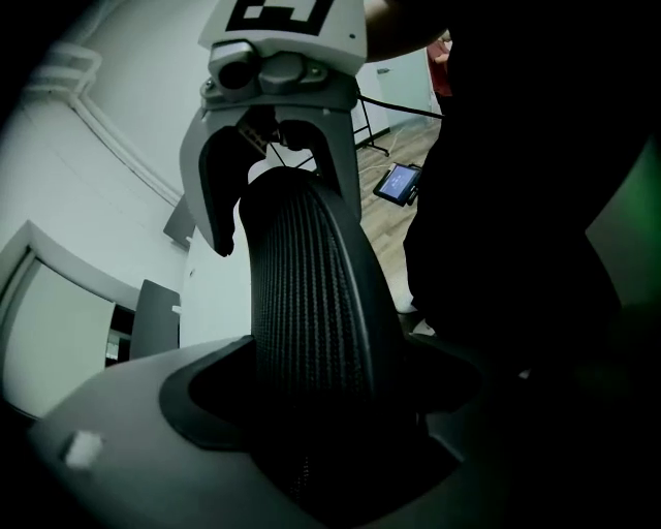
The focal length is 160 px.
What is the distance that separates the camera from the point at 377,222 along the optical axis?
1.44 m

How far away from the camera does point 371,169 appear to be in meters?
1.79

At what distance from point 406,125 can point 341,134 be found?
10.435 feet

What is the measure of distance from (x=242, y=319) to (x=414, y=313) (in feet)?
3.91

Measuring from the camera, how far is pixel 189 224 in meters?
1.09

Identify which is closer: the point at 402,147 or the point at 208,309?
the point at 208,309

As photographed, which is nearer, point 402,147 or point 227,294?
point 227,294

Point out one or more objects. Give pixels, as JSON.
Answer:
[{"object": "tablet", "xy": [398, 183]}]

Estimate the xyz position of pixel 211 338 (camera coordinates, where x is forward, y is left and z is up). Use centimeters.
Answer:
(49.8, 47.3, -31.1)

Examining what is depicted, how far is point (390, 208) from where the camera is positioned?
1445 millimetres

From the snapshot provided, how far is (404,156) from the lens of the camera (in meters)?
1.70

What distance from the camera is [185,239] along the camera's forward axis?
3.201 feet

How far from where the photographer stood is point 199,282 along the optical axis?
703 mm

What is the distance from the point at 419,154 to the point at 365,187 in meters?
0.92

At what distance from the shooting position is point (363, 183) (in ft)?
5.72

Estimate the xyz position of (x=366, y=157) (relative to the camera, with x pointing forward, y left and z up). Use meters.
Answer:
(1.950, -0.530, 1.482)

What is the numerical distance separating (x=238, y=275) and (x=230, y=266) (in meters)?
0.09
